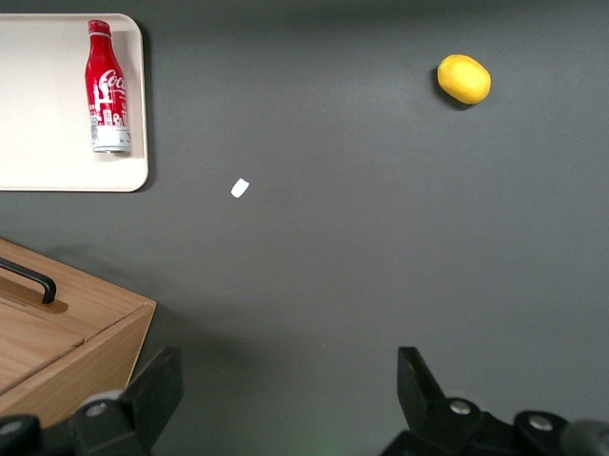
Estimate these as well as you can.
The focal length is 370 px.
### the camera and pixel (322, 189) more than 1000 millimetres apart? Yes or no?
no

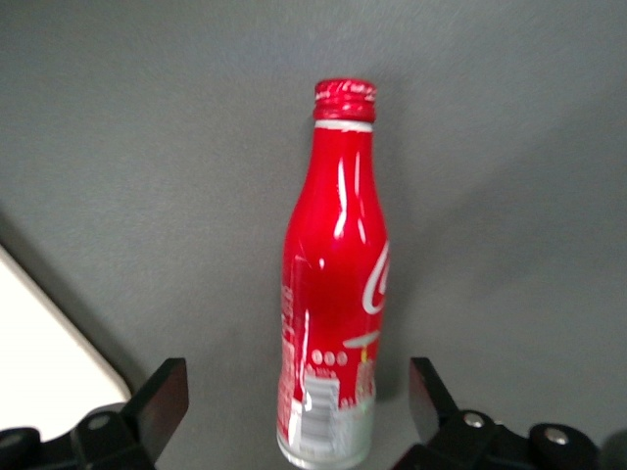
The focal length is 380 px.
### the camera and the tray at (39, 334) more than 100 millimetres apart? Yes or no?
yes

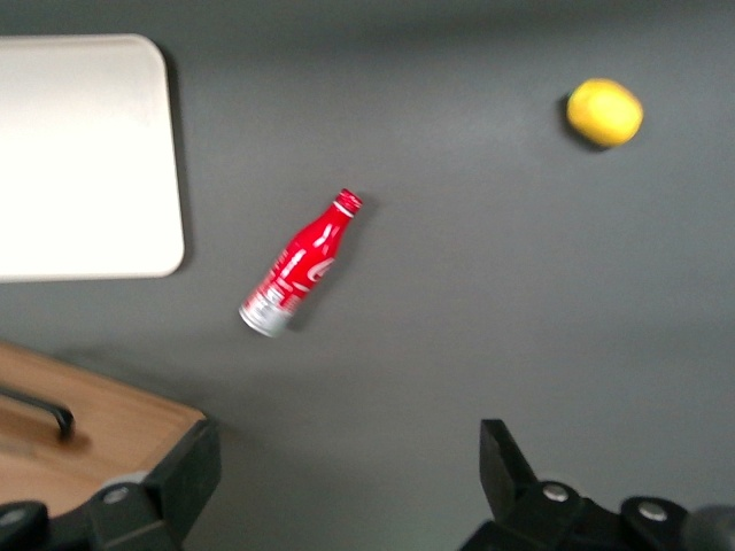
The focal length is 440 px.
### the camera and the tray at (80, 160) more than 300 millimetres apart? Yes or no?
yes

